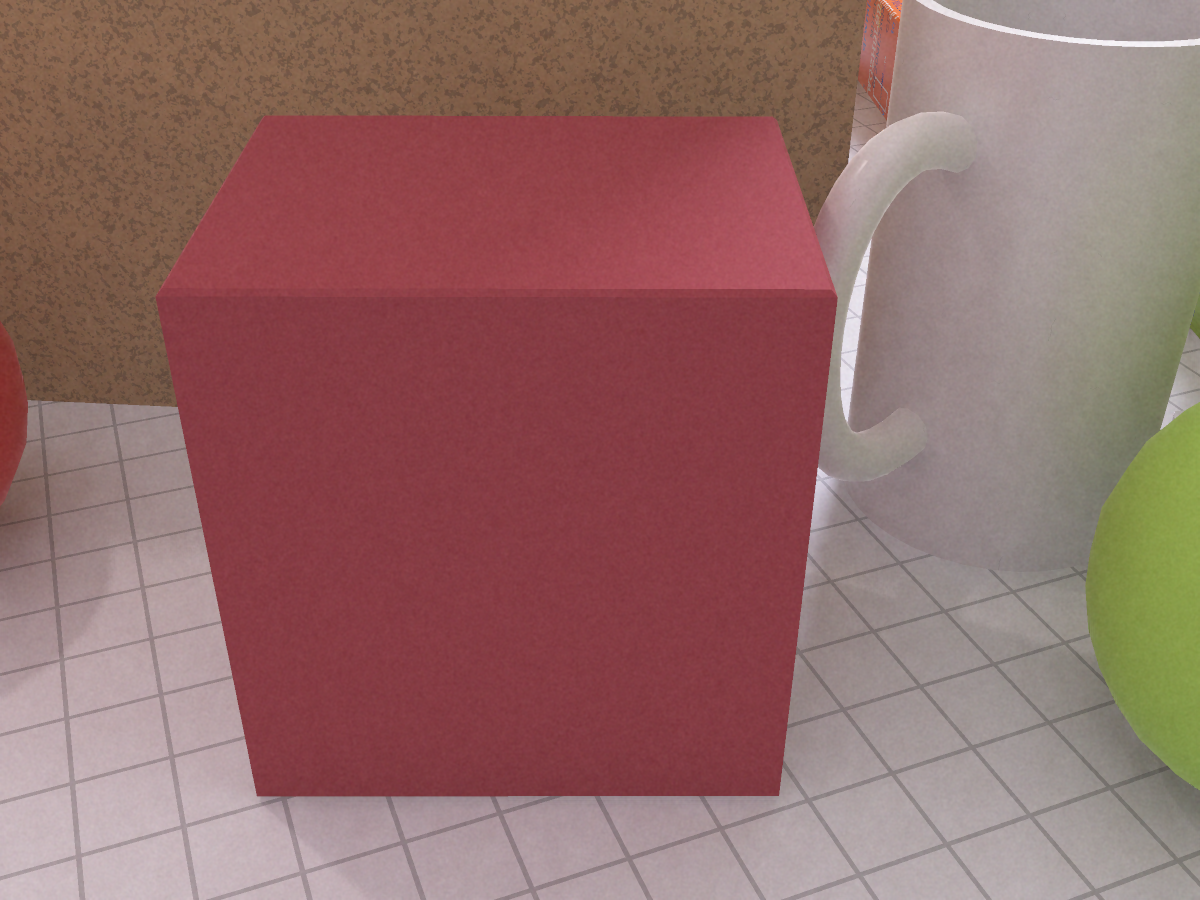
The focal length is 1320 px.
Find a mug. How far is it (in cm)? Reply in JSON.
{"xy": [1016, 271], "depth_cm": 24.1}
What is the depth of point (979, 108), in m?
0.230
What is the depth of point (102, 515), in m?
0.291
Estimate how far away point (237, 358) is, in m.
0.176
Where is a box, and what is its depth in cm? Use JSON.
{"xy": [506, 449], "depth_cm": 18.4}
